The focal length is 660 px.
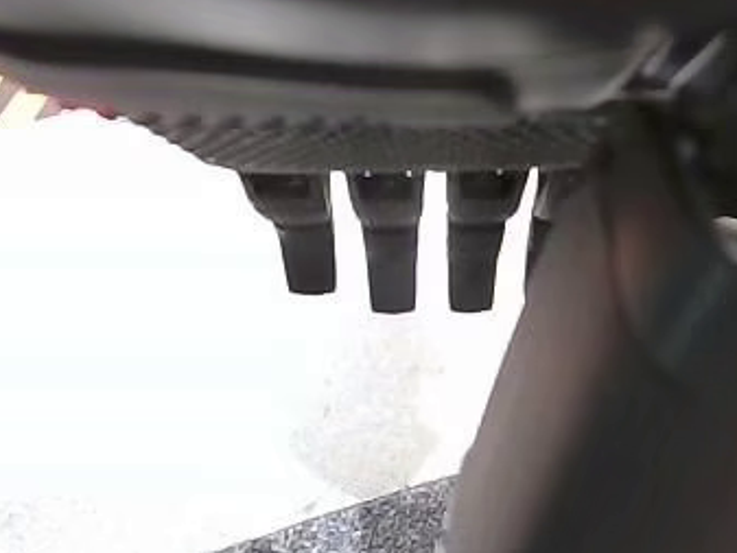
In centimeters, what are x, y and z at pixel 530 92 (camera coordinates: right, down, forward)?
(1.5, -1.7, 6.1)

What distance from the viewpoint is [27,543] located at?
0.532m

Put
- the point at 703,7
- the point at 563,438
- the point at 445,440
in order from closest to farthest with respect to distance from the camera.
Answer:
the point at 703,7 < the point at 563,438 < the point at 445,440

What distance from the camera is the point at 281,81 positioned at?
6.6cm

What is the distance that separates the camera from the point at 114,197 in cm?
65.8

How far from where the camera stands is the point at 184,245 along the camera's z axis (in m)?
0.640

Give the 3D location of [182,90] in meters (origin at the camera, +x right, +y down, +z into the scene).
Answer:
(-0.017, -0.017, 0.066)

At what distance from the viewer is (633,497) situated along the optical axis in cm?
7.5

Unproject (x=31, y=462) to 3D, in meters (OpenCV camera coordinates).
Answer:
(-0.272, 0.154, 0.559)

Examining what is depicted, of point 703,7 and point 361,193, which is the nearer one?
point 703,7

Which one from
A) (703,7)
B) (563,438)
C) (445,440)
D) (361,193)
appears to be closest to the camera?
(703,7)

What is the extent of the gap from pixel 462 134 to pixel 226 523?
0.533 meters

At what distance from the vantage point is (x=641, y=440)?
73 millimetres

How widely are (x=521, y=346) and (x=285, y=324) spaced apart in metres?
0.528

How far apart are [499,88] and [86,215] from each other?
64.8 cm

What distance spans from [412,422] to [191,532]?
0.201 metres

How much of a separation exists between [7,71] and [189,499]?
0.535 meters

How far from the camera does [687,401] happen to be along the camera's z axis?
67mm

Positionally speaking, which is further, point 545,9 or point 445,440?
point 445,440

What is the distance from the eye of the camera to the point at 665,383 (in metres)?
0.068

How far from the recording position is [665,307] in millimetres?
66

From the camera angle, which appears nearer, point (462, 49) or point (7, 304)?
point (462, 49)
